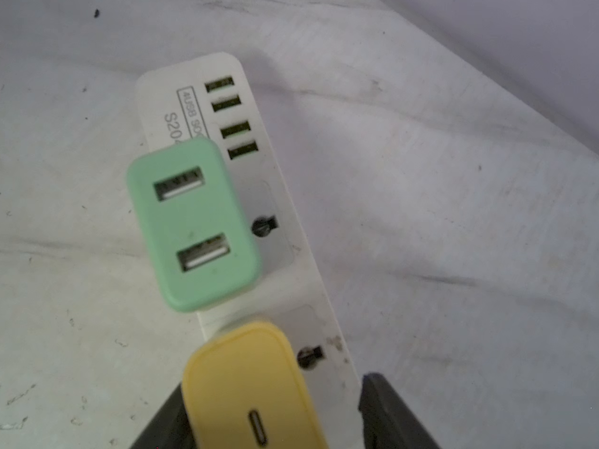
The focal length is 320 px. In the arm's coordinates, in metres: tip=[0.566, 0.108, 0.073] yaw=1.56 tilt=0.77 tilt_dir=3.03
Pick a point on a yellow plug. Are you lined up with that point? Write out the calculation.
Yellow plug: pixel (258, 406)
Spot straight below the gripper: (281, 395)
Error right in the image ≈ -0.008 m
Error up in the image ≈ 0.002 m
Image right, in the arm's axes = (cos(yaw), sin(yaw)) = (cos(1.56), sin(1.56)) = (0.011, 1.000)
Image up, in the arm's axes = (-sin(yaw), cos(yaw)) = (-1.000, 0.011)
Move = error right × image right + error up × image up = -0.008 × (0.011, 1.000) + 0.002 × (-1.000, 0.011) = (-0.002, -0.008) m
Goal = tip + move = (0.566, 0.108) + (-0.002, -0.008) = (0.564, 0.100) m
Distance to move = √((-0.002)² + (-0.008)²) = 0.008 m
Lined up (within 0.02 m)? 0.008 < 0.02, so yes
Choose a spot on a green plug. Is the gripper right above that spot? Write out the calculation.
Green plug: pixel (192, 224)
Spot straight below the gripper: (281, 395)
Error right in the image ≈ -0.026 m
Error up in the image ≈ 0.042 m
Image right, in the arm's axes = (cos(yaw), sin(yaw)) = (cos(1.56), sin(1.56)) = (0.011, 1.000)
Image up, in the arm's axes = (-sin(yaw), cos(yaw)) = (-1.000, 0.011)
Move = error right × image right + error up × image up = -0.026 × (0.011, 1.000) + 0.042 × (-1.000, 0.011) = (-0.042, -0.026) m
Goal = tip + move = (0.566, 0.108) + (-0.042, -0.026) = (0.524, 0.082) m
Distance to move = √((-0.042)² + (-0.026)²) = 0.049 m
Lined up (within 0.02 m)? 0.049 ≥ 0.02, so no
